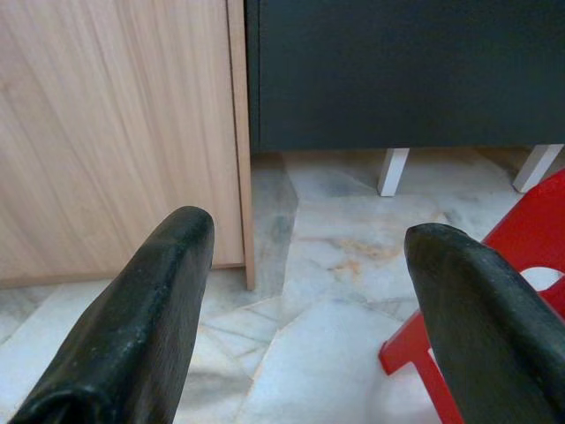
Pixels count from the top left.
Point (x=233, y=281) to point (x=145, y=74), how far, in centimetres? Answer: 46.1 centimetres
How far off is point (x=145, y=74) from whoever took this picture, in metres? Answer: 0.405 metres
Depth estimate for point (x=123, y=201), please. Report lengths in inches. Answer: 20.9 inches
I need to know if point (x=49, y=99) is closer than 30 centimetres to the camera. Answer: no
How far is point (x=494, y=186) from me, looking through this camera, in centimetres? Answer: 102.3 centimetres
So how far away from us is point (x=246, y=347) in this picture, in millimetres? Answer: 650 millimetres
